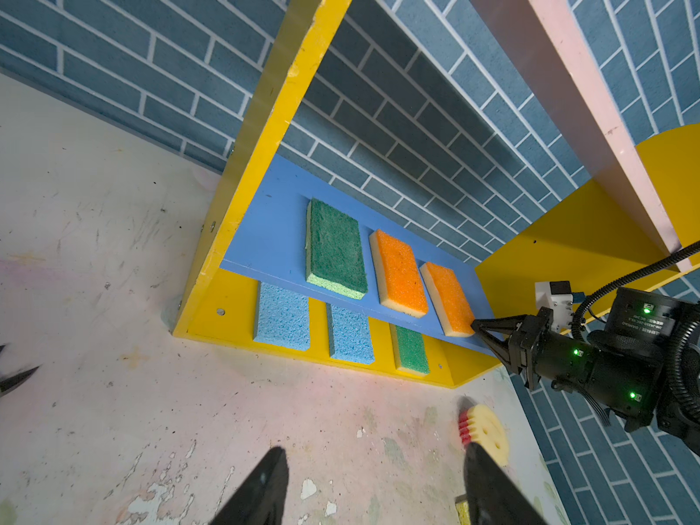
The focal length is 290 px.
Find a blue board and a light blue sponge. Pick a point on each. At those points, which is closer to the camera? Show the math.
Blue board: pixel (266, 254), depth ~ 29.6 cm
Light blue sponge: pixel (280, 327), depth ~ 40.5 cm
Compare the depths: 29.6 < 40.5
Closer: blue board
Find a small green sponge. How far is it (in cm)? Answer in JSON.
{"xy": [336, 270], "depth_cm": 32.2}
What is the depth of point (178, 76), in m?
0.433
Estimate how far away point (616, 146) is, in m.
0.227
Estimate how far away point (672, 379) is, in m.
0.266
